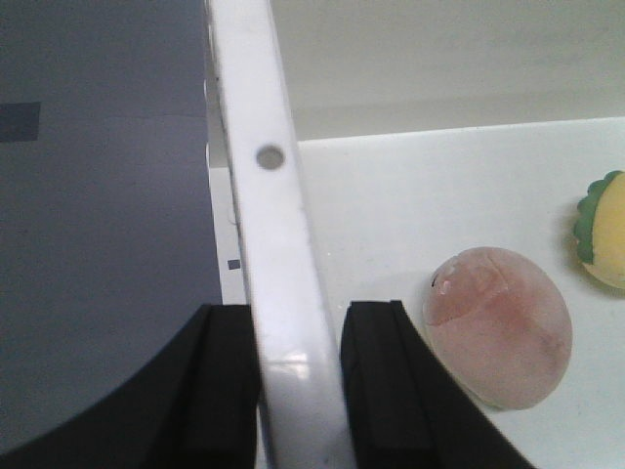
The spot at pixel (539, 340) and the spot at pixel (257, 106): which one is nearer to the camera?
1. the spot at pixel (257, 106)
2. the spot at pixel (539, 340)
1

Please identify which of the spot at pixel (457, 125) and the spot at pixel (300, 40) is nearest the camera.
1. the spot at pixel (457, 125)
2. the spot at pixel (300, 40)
2

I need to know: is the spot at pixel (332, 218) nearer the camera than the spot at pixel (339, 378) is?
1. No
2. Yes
1

